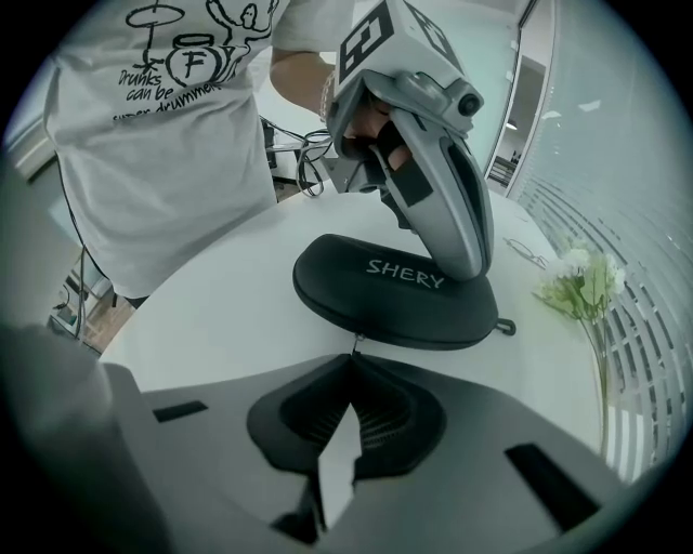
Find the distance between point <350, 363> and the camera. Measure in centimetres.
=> I'd say 7.8 centimetres.
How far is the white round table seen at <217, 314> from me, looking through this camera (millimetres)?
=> Its depth is about 173 millimetres.
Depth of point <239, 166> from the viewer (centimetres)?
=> The depth is 26.7 centimetres.
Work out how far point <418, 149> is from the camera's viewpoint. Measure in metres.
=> Somewhere near 0.088 metres.
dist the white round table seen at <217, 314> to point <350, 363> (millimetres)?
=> Just about 192 millimetres.
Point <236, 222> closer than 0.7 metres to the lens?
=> Yes
